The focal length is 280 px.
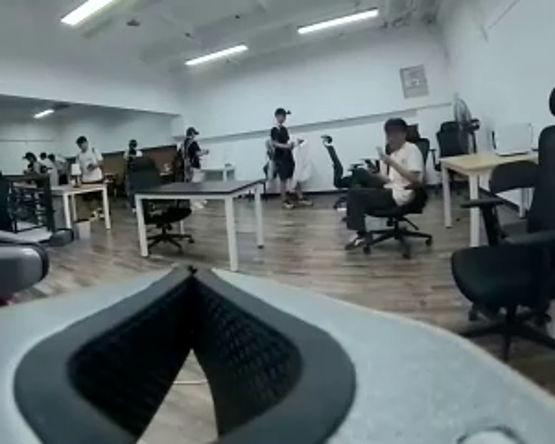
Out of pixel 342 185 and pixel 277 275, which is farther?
pixel 342 185

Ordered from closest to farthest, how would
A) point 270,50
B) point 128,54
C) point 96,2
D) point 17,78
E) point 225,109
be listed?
point 96,2 → point 17,78 → point 128,54 → point 270,50 → point 225,109

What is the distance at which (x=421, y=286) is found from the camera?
6.817 feet

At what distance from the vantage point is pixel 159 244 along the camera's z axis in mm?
3373

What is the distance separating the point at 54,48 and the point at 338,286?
4812 millimetres

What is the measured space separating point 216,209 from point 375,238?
3.202 meters

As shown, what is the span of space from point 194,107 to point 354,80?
354.2cm

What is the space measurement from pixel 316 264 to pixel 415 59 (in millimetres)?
4207

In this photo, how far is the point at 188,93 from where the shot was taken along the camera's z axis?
5.728m

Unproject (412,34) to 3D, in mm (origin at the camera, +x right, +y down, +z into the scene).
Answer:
(2649, -3118, 4304)

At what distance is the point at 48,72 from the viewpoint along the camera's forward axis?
2.759 m

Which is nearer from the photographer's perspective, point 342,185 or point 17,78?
point 17,78

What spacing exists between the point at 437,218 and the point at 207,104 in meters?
4.899

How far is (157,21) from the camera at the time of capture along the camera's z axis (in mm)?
3322

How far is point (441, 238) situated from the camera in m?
2.850

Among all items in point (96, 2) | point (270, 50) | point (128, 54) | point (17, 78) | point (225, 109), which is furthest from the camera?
point (225, 109)

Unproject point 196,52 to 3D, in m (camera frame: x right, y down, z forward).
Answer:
(-1.417, -3.166, 4.435)

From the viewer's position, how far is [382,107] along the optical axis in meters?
4.869

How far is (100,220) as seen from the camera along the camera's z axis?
4.518 meters

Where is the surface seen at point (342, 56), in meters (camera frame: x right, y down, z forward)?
(1.369, -2.976, 4.733)

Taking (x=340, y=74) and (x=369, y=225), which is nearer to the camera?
(x=369, y=225)

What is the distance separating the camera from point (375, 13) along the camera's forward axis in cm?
326.4

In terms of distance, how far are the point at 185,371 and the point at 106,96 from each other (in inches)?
176.79
